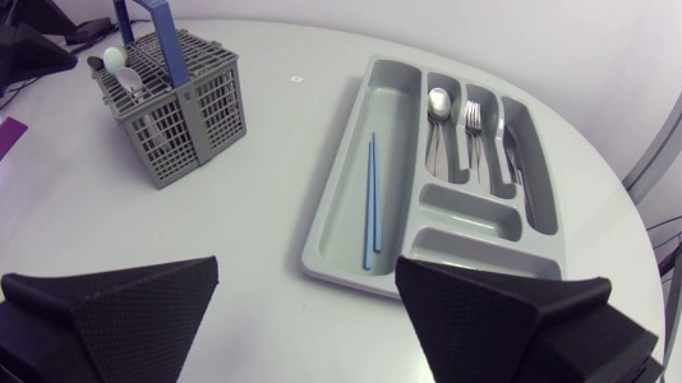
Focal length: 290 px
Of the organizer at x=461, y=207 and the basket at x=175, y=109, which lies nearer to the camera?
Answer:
The basket, I think.
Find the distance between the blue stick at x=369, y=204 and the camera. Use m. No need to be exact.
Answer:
Estimated at 0.31 m.
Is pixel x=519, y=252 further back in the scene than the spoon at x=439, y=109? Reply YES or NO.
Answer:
NO
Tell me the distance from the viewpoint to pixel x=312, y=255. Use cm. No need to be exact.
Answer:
About 24 cm.
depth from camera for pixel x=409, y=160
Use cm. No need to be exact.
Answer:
Roughly 34 cm.
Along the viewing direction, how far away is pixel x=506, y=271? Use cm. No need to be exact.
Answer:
Roughly 28 cm.
